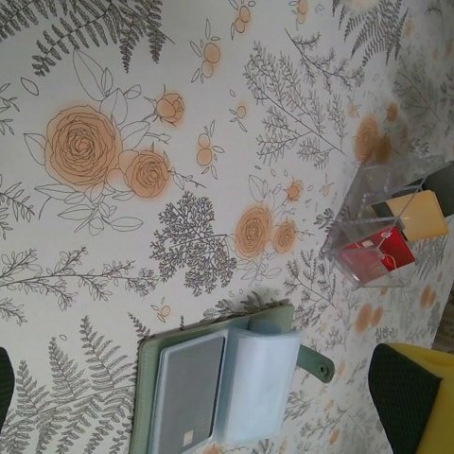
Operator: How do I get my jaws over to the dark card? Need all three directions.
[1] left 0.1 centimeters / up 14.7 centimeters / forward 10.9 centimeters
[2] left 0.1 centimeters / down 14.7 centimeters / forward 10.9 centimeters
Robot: 2
